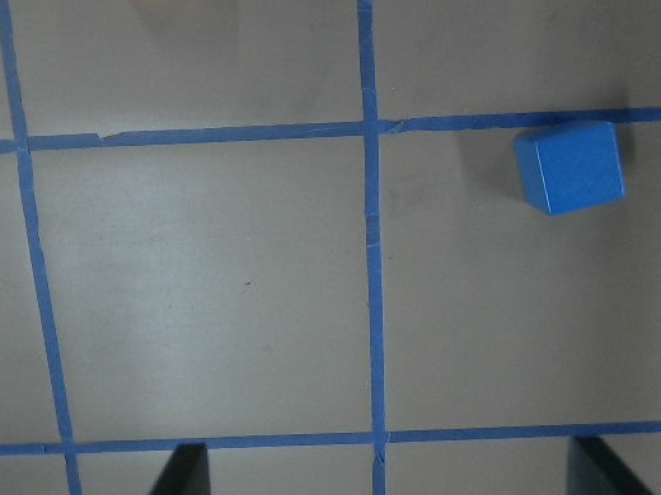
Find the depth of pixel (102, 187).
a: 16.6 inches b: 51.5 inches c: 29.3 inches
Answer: a
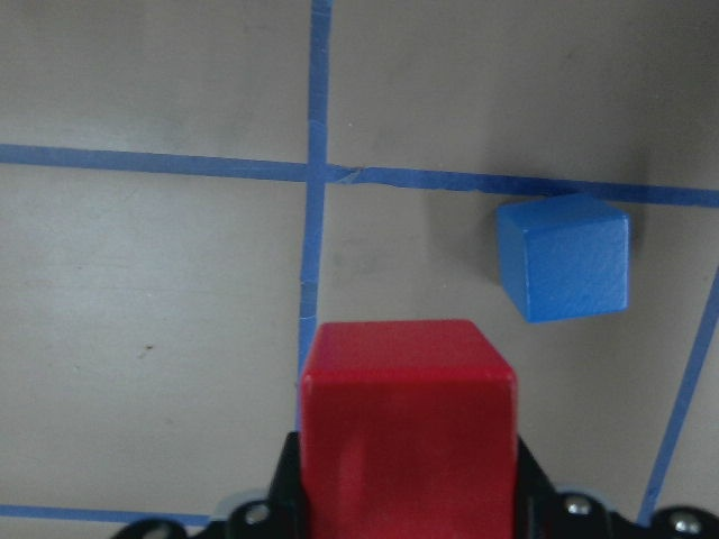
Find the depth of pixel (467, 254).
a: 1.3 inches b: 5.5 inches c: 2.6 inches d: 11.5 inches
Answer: d
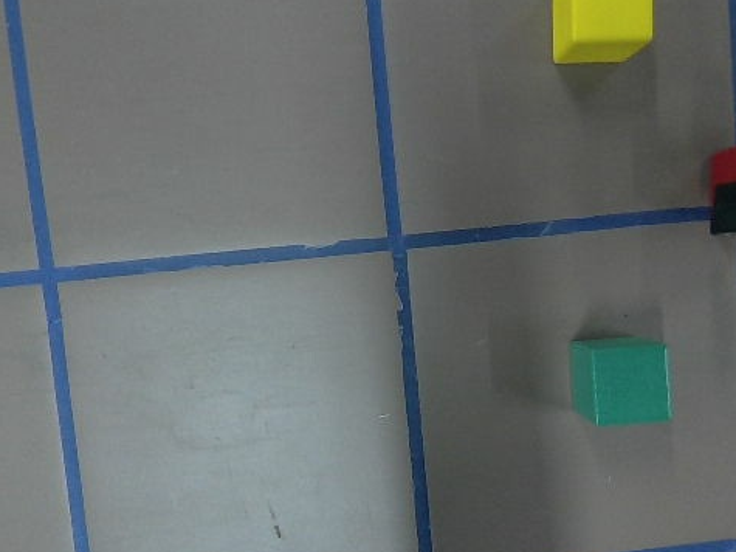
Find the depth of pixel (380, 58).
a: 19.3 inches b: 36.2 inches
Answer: a
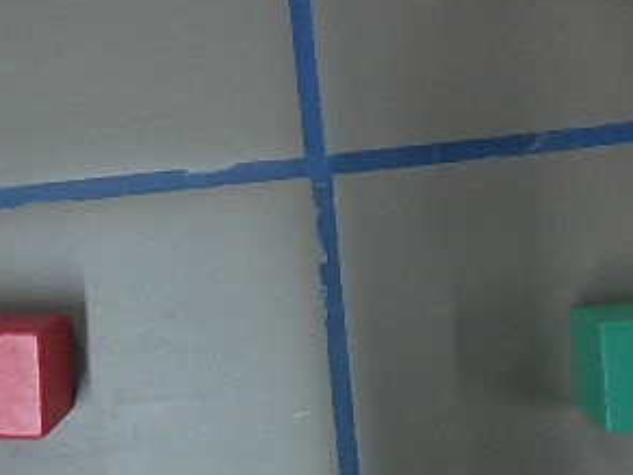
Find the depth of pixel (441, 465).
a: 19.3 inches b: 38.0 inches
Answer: a
